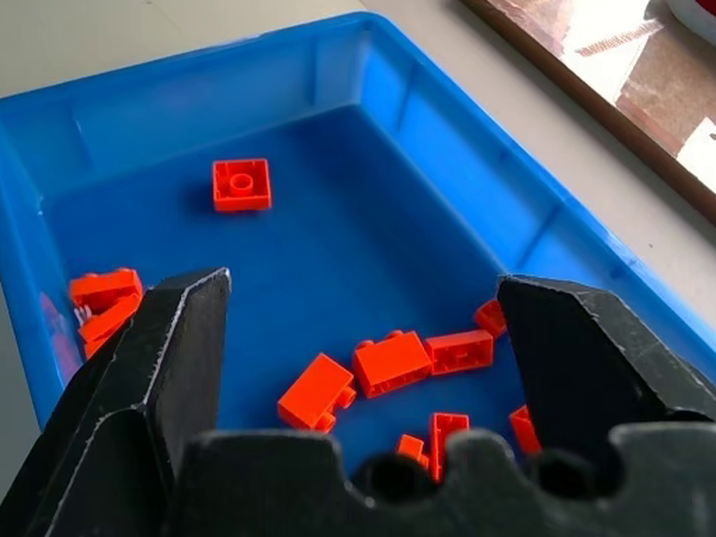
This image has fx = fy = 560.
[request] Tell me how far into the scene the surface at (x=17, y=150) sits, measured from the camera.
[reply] 26.4 centimeters
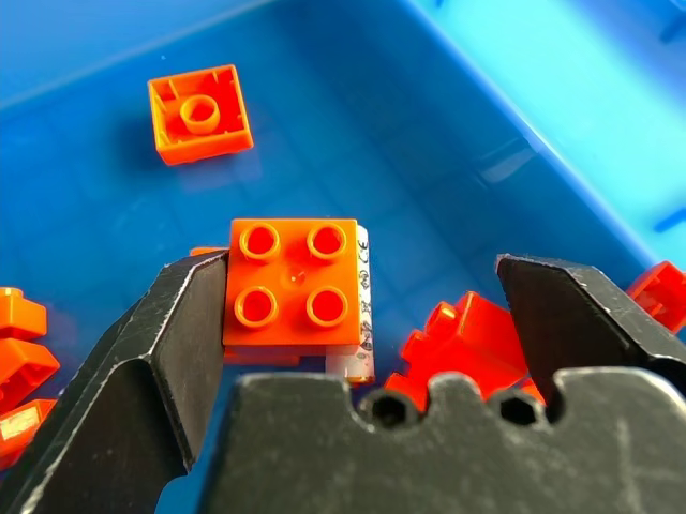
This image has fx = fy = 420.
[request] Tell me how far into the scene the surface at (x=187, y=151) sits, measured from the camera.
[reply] 14.1 centimeters
